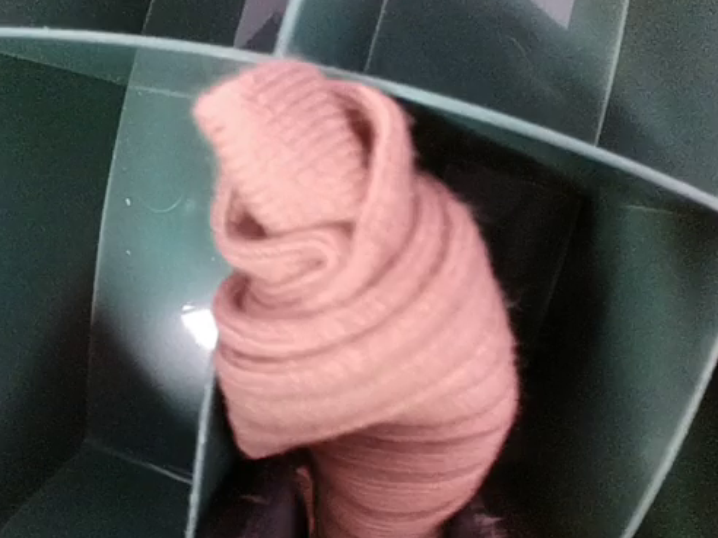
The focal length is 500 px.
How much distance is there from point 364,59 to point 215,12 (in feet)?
0.13

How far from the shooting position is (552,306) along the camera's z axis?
0.12 m

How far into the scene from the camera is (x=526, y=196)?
0.11 m

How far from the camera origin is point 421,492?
0.06 m

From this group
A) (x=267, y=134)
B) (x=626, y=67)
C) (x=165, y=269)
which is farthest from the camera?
(x=165, y=269)

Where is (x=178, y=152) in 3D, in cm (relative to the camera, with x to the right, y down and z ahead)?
(-4.5, -3.0, 11.8)

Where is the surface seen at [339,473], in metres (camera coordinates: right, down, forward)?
(-0.003, 0.027, 0.062)

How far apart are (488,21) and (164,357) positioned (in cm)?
12.0

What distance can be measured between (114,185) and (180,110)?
0.03m

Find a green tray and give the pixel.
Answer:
(24,209)

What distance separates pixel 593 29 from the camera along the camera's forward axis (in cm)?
10.2

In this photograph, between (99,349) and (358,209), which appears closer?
(358,209)

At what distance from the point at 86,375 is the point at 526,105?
5.61 inches

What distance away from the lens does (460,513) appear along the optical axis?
61 millimetres

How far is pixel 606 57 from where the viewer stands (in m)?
0.10

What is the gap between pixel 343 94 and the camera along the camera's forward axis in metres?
0.05

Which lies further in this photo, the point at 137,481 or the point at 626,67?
the point at 137,481

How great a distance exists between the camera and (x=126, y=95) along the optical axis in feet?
0.38
